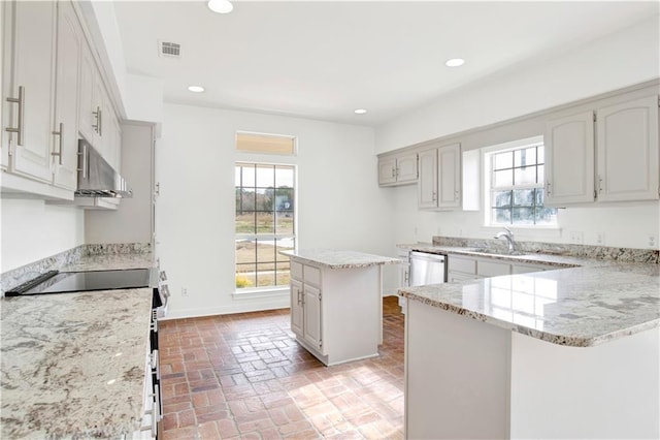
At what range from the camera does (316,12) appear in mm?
2699

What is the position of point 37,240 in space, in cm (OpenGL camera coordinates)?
(-178, -12, -226)

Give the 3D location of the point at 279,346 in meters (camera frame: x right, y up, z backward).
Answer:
(-0.52, -1.30, -3.82)

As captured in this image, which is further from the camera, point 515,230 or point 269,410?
point 515,230

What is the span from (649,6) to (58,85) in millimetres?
3687

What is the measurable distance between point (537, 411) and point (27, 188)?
6.45 feet

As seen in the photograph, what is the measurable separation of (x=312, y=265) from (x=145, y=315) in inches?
80.2

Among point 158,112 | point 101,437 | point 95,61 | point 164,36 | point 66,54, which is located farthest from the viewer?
point 158,112

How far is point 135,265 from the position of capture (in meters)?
2.81

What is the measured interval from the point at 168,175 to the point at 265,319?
7.42 ft

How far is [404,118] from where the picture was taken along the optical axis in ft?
18.0

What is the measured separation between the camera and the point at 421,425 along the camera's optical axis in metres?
1.77

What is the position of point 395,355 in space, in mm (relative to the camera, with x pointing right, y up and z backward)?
(623, -1290, -3529)

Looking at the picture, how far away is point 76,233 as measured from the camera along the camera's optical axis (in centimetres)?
323

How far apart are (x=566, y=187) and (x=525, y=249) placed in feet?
3.12

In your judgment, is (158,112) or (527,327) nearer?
(527,327)

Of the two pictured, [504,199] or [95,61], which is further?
[504,199]

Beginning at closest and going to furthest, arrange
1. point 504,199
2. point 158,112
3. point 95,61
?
point 95,61
point 158,112
point 504,199

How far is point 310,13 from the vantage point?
2.71 metres

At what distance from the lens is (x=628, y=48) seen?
2.93 metres

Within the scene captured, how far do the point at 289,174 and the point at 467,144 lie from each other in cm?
257

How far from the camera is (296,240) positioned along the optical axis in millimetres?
5645

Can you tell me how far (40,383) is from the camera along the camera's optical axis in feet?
2.74
